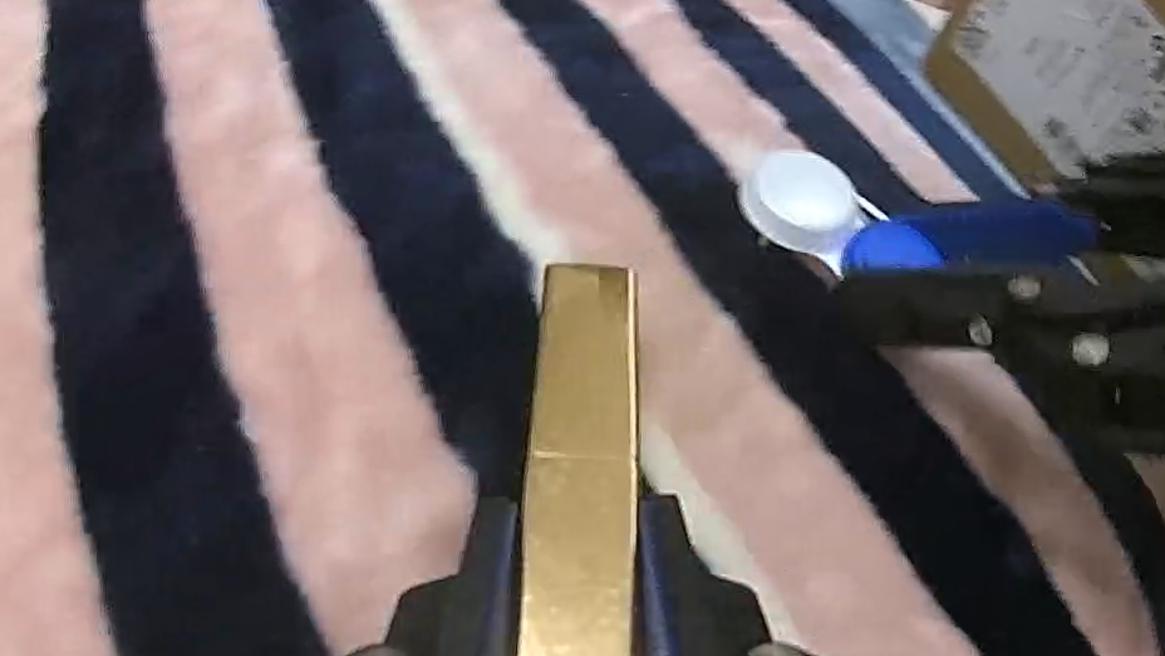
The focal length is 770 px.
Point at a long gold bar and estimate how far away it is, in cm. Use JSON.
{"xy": [579, 475], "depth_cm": 11.8}
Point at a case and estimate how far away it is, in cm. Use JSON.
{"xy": [827, 214], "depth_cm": 18.3}
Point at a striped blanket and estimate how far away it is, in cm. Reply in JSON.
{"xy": [139, 96], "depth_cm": 16.3}
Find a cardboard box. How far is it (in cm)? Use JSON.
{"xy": [1106, 24], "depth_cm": 20.5}
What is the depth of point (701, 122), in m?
0.218
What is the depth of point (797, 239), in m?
0.184
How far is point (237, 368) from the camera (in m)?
0.130
